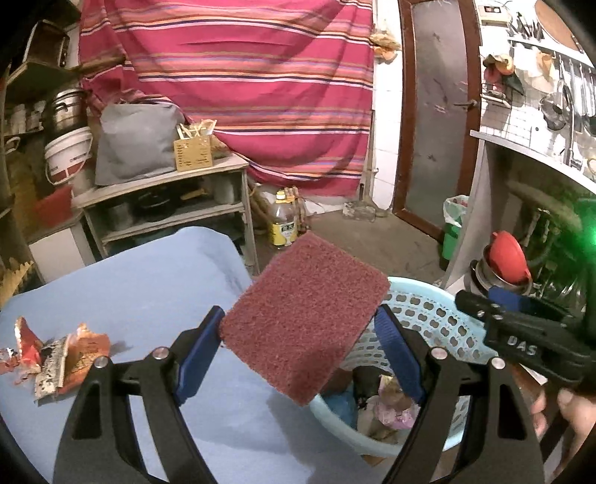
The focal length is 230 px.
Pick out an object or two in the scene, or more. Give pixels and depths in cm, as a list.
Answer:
- blue-covered table (148, 282): 32.8 cm
- striped curtain (242, 75): 96.1 cm
- light blue perforated basket (428, 317): 30.2 cm
- oil bottle (282, 223): 124.7 cm

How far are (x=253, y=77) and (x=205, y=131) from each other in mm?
511

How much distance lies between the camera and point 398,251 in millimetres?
1308

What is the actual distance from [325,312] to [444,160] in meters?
1.534

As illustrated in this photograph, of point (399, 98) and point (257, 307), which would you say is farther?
point (399, 98)

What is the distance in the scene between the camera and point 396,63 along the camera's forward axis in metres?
1.162

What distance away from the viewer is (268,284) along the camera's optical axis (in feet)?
0.378

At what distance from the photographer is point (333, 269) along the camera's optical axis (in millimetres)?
120

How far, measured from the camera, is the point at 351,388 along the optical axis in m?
0.359

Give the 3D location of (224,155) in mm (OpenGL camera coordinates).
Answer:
(-360, 434, -1020)

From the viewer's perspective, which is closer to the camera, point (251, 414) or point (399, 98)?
point (251, 414)

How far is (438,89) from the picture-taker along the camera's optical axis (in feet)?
3.278

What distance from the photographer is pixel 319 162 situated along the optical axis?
143.4 centimetres

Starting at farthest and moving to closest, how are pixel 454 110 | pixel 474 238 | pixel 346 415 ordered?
pixel 454 110, pixel 474 238, pixel 346 415

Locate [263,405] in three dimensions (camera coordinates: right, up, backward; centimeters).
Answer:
(-3.4, -15.7, -18.3)

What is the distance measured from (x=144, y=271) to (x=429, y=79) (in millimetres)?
1738

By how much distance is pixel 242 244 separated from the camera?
117.4 cm
